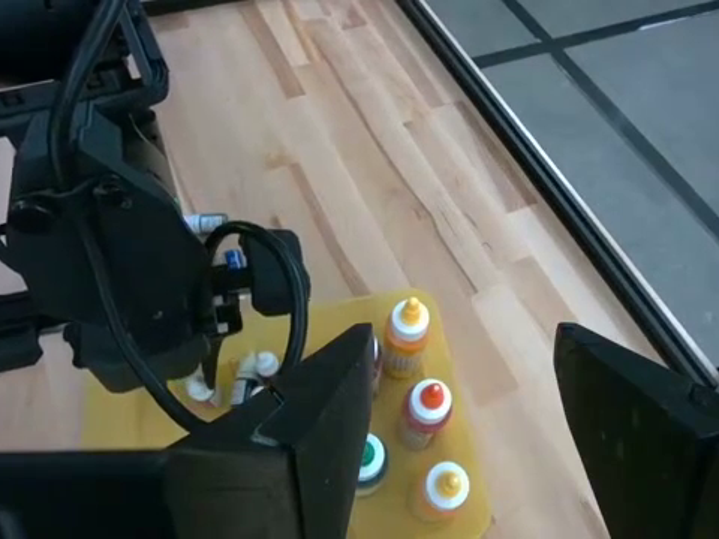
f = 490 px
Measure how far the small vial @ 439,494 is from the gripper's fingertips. 220 mm
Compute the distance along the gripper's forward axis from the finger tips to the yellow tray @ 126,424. 217 mm
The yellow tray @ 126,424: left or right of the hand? Left
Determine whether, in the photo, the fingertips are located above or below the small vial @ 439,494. Above
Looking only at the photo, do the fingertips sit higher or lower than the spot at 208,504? Higher
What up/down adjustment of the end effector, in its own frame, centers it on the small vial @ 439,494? Down by 177 mm
